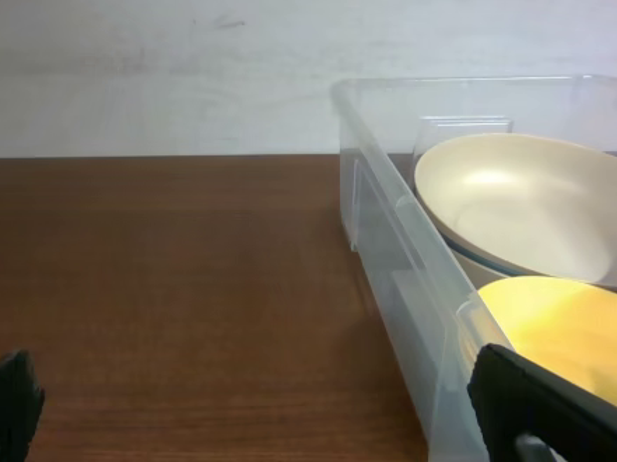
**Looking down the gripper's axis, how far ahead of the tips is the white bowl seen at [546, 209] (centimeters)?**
30.2

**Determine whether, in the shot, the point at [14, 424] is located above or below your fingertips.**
below

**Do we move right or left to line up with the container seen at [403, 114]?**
right

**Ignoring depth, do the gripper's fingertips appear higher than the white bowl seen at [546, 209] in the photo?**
no

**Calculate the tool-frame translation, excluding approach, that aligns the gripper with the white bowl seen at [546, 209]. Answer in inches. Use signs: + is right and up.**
[10.3, -4.2]

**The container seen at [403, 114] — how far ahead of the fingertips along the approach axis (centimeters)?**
37.3

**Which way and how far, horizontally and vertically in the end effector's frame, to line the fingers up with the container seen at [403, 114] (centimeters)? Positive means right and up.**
[14.0, -3.8]

